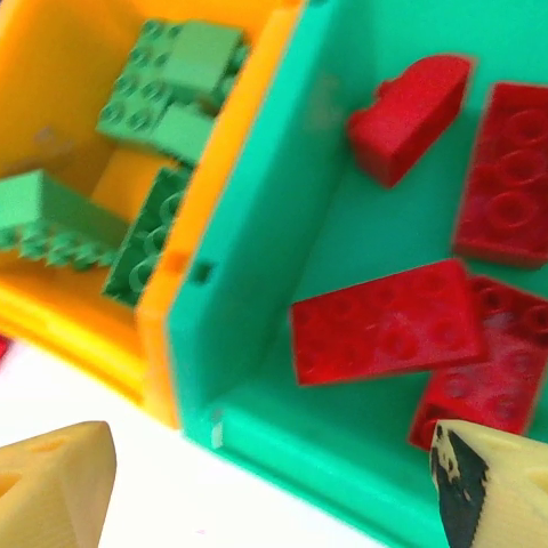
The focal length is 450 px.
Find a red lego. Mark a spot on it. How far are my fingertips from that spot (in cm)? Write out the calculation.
Where the fingertips would meet: at (272, 444), depth ≈ 9.3 cm
Red lego: at (419, 103), depth ≈ 16.7 cm
Ahead = object depth - fingertip depth = 16.7 - 9.3 = 7.4 cm
Right of the fingertips ≈ 5.6 cm
Down from the fingertips ≈ -9.9 cm
Straight-line distance = sqrt(ahead^2 + right^2 + down^2) = sqrt(7.4^2 + 5.6^2 + (-9.9)^2) = 13.6 cm
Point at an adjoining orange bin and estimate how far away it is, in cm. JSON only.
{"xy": [21, 113], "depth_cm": 18.3}
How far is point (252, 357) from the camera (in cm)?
16.9
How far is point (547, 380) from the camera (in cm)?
15.8
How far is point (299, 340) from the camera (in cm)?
16.9
